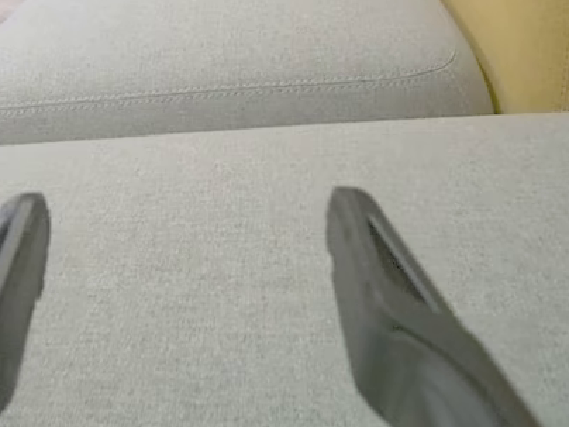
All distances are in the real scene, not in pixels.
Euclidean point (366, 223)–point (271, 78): 53.9 cm.
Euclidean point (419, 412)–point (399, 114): 56.4 cm.
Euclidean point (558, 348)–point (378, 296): 20.6 cm.
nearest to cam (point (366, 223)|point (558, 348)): Point (366, 223).
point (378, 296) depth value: 9.1 cm.
